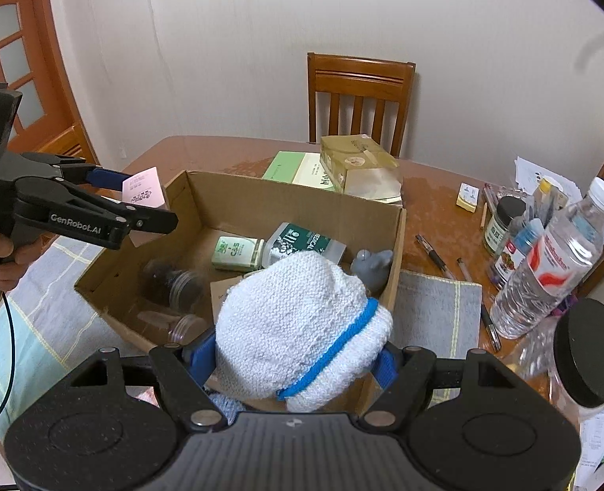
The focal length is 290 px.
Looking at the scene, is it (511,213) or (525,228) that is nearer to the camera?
(525,228)

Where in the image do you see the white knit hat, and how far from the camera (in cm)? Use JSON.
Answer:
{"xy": [300, 329], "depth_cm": 9.4}

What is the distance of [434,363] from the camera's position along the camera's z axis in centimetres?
8.1

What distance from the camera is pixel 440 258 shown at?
0.37 m

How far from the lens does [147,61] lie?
1.11 meters

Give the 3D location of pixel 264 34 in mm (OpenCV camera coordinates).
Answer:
(-140, -820, 917)

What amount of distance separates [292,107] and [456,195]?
0.85m

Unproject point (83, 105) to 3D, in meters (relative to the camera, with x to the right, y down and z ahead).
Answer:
(-1.461, -0.982, 1.417)

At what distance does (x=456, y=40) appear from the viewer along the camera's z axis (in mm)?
705

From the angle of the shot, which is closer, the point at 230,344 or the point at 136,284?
the point at 230,344

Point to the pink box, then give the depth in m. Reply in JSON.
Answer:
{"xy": [142, 189], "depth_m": 0.239}

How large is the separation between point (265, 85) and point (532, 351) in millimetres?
1217

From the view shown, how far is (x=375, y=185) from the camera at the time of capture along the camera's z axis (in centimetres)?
41.4

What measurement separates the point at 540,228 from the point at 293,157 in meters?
0.43

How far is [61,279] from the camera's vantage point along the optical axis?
1.225 feet

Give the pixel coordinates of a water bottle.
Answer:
(549, 266)

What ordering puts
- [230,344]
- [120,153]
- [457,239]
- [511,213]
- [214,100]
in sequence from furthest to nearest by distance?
[120,153], [214,100], [457,239], [511,213], [230,344]

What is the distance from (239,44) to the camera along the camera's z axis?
0.97m

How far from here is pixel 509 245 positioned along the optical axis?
0.994ft

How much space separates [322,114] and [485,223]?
812mm
